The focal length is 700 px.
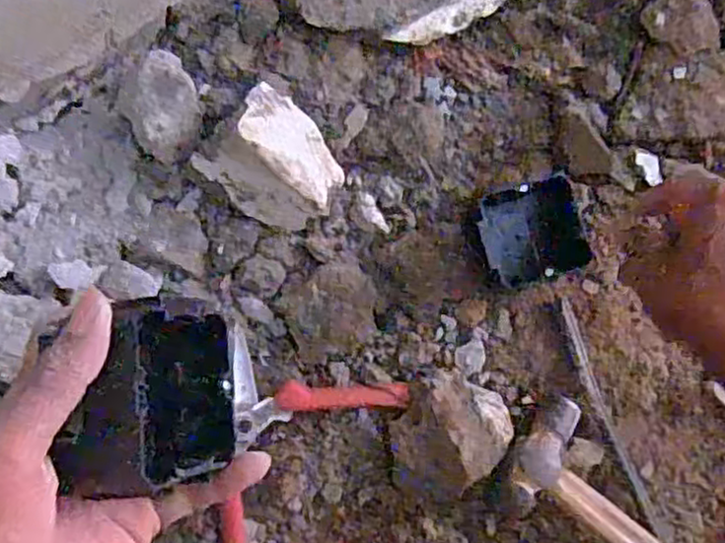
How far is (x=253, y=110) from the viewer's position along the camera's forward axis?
44.6 cm

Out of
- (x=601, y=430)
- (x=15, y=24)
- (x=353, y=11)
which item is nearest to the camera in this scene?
(x=15, y=24)

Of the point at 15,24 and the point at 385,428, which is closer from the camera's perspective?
the point at 15,24

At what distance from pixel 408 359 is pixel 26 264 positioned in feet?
0.854

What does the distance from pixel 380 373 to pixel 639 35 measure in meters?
0.313

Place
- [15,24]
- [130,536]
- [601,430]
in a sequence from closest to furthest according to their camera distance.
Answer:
[130,536], [15,24], [601,430]

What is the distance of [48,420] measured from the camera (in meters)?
0.239

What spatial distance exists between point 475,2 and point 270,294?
24.6 centimetres

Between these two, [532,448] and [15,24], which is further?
[532,448]

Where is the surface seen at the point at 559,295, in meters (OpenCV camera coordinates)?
(0.145, 0.017, 0.512)

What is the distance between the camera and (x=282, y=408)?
46.4 cm

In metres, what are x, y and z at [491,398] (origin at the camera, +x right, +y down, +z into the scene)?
(0.090, 0.089, 0.492)

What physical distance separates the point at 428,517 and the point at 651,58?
1.210 ft

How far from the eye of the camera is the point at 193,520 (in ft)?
1.552

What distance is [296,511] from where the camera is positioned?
1.581 ft

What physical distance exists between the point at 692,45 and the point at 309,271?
1.070 feet

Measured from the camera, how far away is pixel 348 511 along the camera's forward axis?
49.1 centimetres

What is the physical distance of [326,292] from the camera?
491 mm

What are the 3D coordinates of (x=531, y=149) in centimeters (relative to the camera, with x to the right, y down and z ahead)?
(12.5, -9.1, 51.5)

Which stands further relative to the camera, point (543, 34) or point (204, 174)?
point (543, 34)

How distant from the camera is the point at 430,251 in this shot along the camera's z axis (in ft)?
1.658

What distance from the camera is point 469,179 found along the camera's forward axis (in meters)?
0.511

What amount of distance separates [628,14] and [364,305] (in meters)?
0.292
